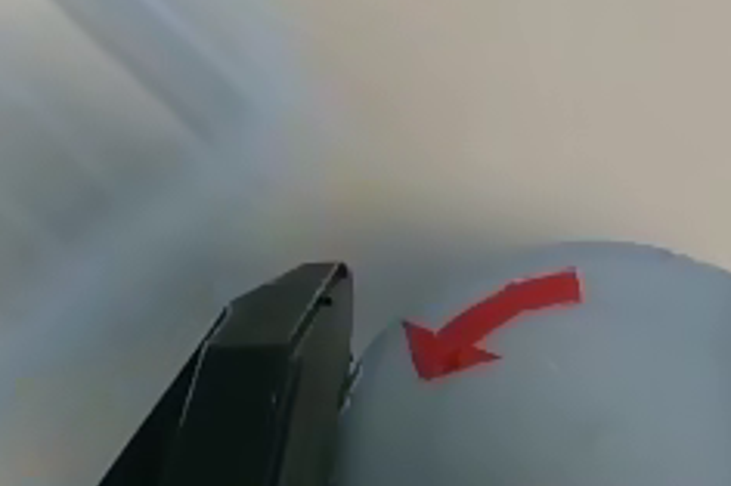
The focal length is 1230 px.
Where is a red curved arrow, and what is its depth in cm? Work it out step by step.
Pixel: (497, 323)
Endpoints: (414, 355), (582, 291)
Apparent size = √((582 − 414)² + (355 − 291)²) = 180 px
Physical size ≈ 1.7 cm
Depth = focal length × physical size / apparent size = 1230 × 1.7 / 180 = 11.6 cm
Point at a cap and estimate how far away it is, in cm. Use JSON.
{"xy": [602, 450], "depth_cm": 10.5}
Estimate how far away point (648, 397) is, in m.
0.108
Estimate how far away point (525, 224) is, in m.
0.192
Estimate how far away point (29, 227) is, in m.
0.190
